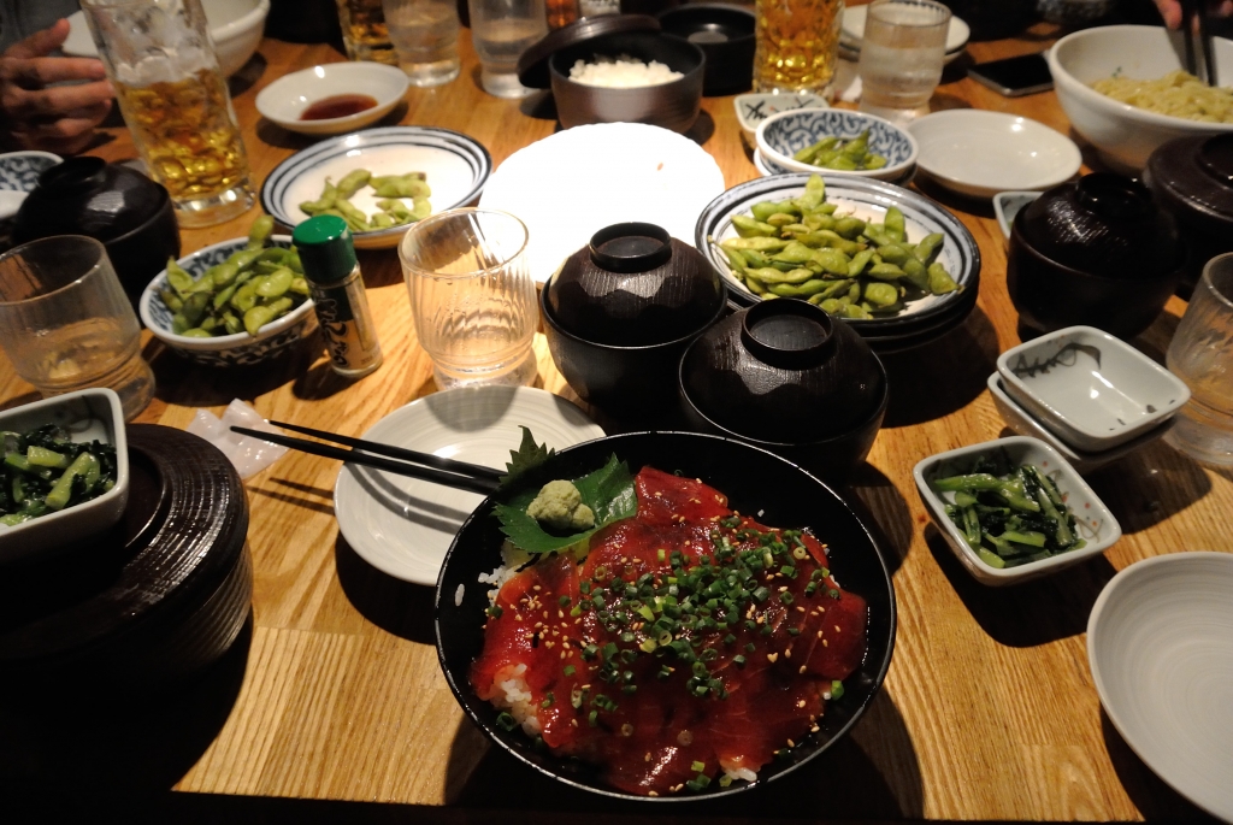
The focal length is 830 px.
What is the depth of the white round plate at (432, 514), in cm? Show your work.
Opposite edges: (356, 553), (543, 390)
Physical size across the view: about 14.7 cm
Size in pixels = sqrt((543 - 356)^2 + (553 - 390)^2) = 248 px
Distance from the camera = focal length * physical size / size in pixels = 830 * 14.7 / 248 = 49.2 cm
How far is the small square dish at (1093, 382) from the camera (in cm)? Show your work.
Opposite edges: (997, 362), (1190, 397)
Physical size across the view: about 11.9 cm
Size in pixels = sqrt((1190 - 997)^2 + (397 - 362)^2) = 196 px
Distance from the camera = focal length * physical size / size in pixels = 830 * 11.9 / 196 = 50.4 cm
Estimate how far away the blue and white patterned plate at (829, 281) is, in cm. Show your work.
Opposite edges: (699, 215), (976, 287)
Physical size across the view: about 20.6 cm
Size in pixels = sqrt((976 - 699)^2 + (287 - 215)^2) = 286 px
Distance from the camera = focal length * physical size / size in pixels = 830 * 20.6 / 286 = 59.8 cm
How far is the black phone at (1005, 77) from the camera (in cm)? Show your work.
Opposite edges: (967, 75), (1046, 60)
Physical size across the view: about 8.5 cm
Size in pixels = sqrt((1046 - 967)^2 + (75 - 60)^2) = 80 px
Distance from the camera = focal length * physical size / size in pixels = 830 * 8.5 / 80 = 88.2 cm
